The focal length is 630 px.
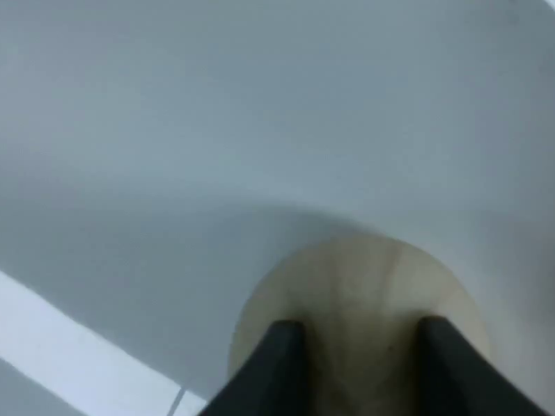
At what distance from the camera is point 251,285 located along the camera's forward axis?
0.161 meters

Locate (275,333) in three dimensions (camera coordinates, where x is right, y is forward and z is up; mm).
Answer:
(0, 108, -22)

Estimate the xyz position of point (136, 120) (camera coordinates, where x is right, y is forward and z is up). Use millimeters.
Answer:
(-36, 167, 23)

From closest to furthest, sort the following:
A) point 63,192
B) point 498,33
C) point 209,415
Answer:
1. point 209,415
2. point 498,33
3. point 63,192

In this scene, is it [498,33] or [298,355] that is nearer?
[298,355]

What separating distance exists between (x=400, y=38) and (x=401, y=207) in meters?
0.039

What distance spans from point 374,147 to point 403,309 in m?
0.044

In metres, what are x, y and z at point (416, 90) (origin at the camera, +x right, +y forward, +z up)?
(0.032, 0.144, 0.027)

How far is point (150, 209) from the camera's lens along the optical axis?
168 millimetres

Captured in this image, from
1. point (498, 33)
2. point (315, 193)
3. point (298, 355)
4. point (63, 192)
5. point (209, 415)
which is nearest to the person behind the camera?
point (209, 415)

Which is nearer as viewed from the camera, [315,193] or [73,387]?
[315,193]

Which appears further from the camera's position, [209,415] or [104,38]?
[104,38]

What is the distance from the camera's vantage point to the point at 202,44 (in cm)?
16.0

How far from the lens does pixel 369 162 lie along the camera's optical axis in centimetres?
14.9

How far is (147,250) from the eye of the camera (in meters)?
0.169

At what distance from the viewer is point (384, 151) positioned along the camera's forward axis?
0.483 ft

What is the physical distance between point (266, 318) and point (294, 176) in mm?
39

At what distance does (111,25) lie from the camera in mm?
167

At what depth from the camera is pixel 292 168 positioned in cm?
15.5

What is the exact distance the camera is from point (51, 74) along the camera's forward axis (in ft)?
0.569

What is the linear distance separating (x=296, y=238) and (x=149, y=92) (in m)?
0.054

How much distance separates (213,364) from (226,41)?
8.2cm
